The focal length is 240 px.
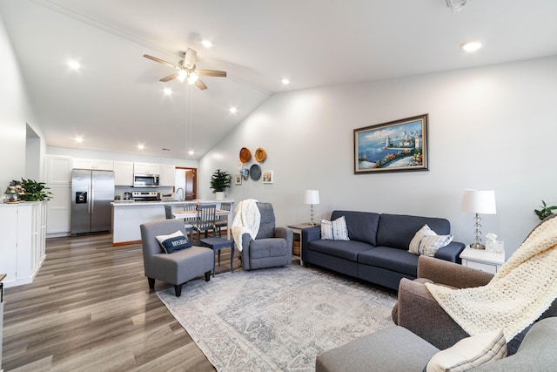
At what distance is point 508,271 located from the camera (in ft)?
4.30

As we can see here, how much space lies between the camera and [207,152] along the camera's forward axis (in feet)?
26.0

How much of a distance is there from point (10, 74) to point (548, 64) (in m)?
6.49

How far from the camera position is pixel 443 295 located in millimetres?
1354

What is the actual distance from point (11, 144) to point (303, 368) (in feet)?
14.8

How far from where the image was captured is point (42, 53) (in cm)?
355

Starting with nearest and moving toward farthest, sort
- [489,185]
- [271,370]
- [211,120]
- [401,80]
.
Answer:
1. [271,370]
2. [489,185]
3. [401,80]
4. [211,120]

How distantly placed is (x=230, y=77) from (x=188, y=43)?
1256 mm

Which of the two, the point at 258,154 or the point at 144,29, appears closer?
the point at 144,29

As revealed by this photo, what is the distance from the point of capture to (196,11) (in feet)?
8.63

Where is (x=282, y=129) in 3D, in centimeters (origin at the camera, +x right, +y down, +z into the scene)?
(9, -128, 530)

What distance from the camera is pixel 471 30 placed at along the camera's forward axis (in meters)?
2.24

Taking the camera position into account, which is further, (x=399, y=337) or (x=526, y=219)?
(x=526, y=219)

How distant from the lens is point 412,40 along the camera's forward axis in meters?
2.56

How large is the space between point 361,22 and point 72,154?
7867mm

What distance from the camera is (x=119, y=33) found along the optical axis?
133 inches

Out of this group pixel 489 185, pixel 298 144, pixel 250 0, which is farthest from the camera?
pixel 298 144

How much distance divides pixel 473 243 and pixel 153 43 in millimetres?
5222

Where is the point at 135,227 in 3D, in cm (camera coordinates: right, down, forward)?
(-325, 95, 534)

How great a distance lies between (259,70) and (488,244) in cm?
398

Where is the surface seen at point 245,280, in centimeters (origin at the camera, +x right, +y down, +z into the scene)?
(-46, 133, 333)

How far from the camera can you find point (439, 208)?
3.20 metres

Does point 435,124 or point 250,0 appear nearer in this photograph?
point 250,0
